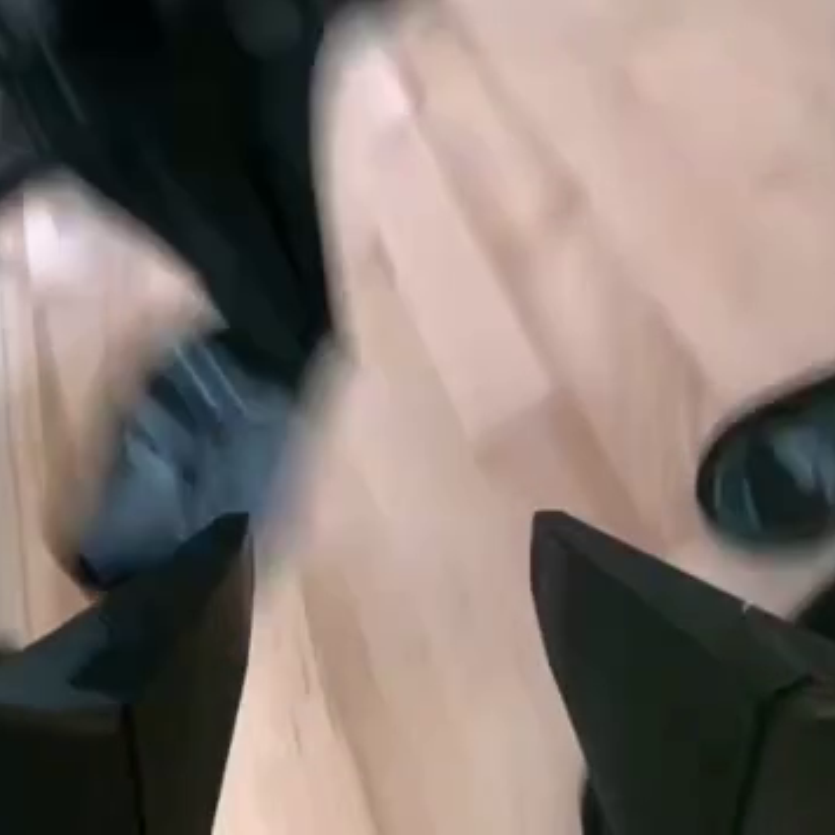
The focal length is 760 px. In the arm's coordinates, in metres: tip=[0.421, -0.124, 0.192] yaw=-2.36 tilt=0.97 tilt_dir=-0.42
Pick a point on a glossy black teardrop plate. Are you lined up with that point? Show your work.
Glossy black teardrop plate: pixel (800, 460)
Going straight down, the gripper lands at: (622, 729)
Gap right in the picture: about 0.075 m
Gap up in the picture: about 0.077 m
Picture right, in the arm's axes = (cos(yaw), sin(yaw)) = (cos(-2.36), sin(-2.36)) = (-0.710, -0.704)
Picture up, in the arm's axes = (-sin(yaw), cos(yaw)) = (0.704, -0.710)
Move = gap right * picture right + gap up * picture up = 0.075 * (-0.710, -0.704) + 0.077 * (0.704, -0.710) = (0.001, -0.107) m
Target = tip + move = (0.421, -0.124) + (0.001, -0.107) = (0.422, -0.231) m
Distance to move = sqrt(0.001^2 + (-0.107)^2) = 0.107 m
Lined up (within 0.02 m)? 0.107 >= 0.02, so no
